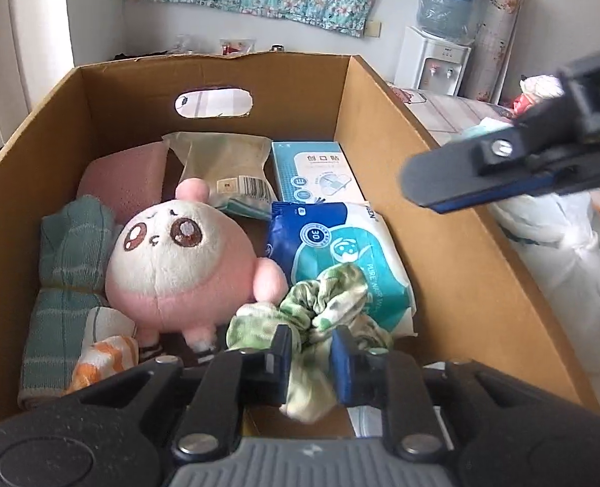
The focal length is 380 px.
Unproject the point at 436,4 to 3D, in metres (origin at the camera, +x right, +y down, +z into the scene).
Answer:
(0.609, -1.087, 1.385)

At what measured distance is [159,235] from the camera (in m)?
0.202

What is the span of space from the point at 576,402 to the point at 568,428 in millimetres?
79

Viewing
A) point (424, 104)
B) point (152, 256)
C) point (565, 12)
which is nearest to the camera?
point (152, 256)

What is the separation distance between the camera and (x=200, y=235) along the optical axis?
0.680 feet

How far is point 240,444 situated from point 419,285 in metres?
0.191

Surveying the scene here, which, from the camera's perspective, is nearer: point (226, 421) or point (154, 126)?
point (226, 421)

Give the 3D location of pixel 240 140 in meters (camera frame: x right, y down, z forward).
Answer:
(-0.058, -0.100, 0.354)

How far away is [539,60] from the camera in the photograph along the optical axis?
163.7 cm

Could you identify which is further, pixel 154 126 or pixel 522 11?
pixel 522 11

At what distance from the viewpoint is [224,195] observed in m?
0.297

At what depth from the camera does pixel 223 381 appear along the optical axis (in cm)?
8.3

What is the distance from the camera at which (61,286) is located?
19.8 cm

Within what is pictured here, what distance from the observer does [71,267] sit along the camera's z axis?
205 millimetres

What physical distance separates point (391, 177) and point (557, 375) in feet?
0.610

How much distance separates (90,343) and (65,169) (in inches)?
7.09

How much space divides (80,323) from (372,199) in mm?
234

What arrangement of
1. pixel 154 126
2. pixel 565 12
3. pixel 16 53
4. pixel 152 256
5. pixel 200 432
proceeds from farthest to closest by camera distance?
pixel 565 12 > pixel 16 53 > pixel 154 126 > pixel 152 256 > pixel 200 432

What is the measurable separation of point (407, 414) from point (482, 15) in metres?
2.019

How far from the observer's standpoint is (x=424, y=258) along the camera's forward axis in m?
0.227

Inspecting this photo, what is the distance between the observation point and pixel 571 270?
210mm

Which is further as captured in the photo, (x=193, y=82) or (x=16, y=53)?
(x=16, y=53)

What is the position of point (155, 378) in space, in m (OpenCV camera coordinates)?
(-0.035, 0.033, 0.083)
